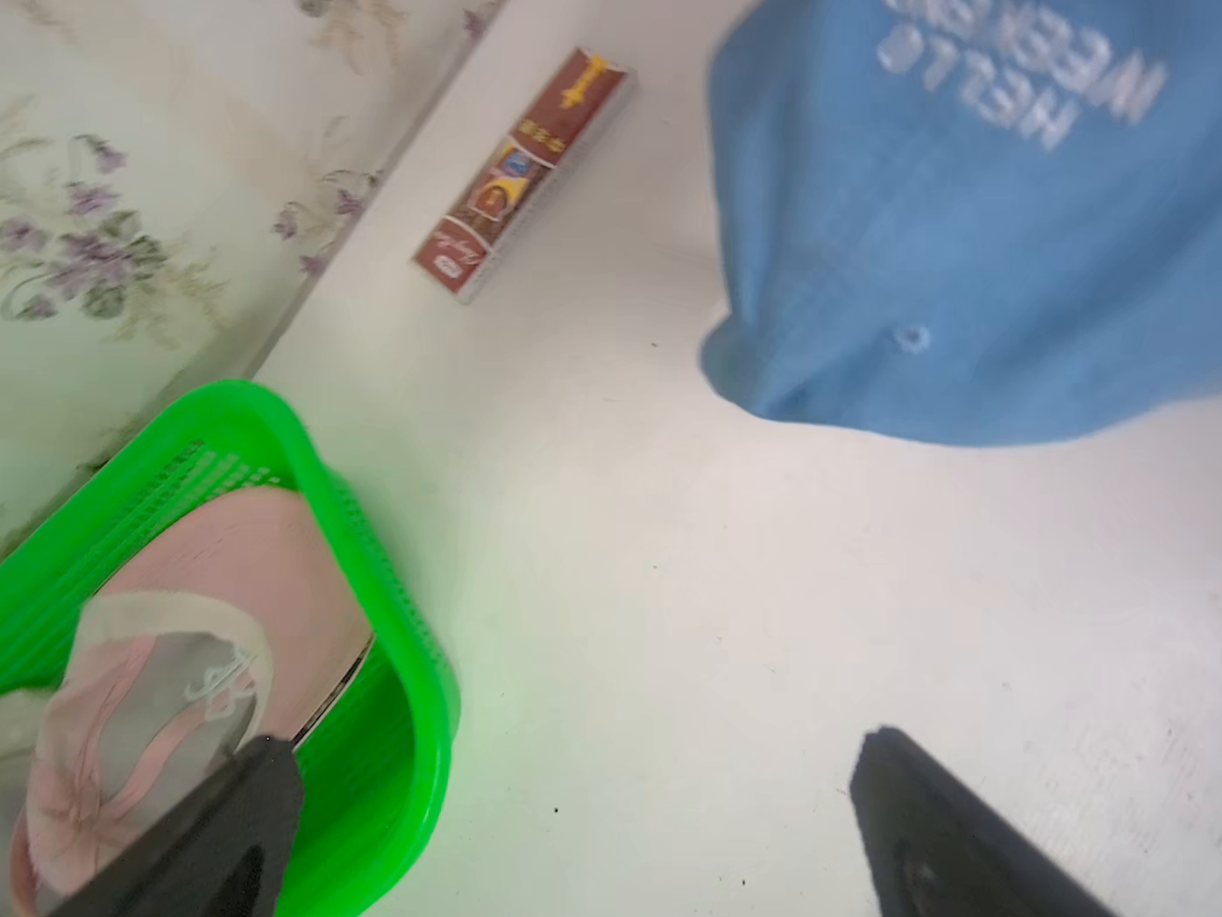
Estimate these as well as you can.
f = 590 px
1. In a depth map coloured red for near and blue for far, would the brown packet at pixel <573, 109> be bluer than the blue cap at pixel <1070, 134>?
Yes
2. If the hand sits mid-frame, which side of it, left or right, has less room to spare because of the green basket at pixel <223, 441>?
Left
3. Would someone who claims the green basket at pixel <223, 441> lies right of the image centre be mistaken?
Yes
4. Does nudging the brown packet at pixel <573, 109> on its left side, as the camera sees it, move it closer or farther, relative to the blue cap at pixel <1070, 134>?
Closer
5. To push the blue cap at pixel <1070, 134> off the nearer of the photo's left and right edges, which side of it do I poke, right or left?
Left
